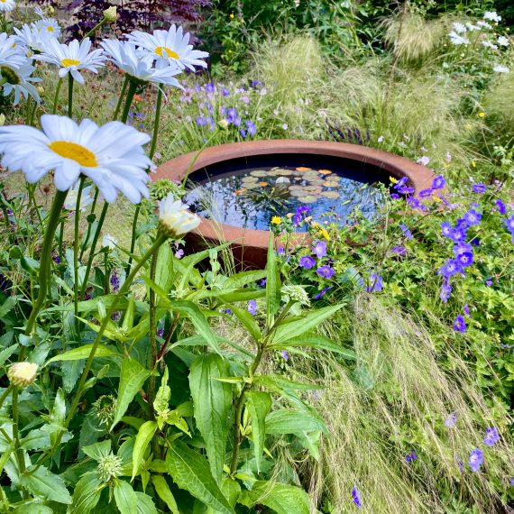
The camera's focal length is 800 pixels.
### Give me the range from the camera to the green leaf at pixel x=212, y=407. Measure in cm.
~76.1 centimeters

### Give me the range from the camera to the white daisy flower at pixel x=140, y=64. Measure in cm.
~73.6 centimeters

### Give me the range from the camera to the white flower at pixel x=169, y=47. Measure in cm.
~84.2 centimeters

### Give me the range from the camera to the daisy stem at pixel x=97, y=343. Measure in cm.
~63.4 centimeters

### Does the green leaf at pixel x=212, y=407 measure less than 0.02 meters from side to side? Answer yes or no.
No

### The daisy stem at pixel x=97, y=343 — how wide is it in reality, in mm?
~4 millimeters

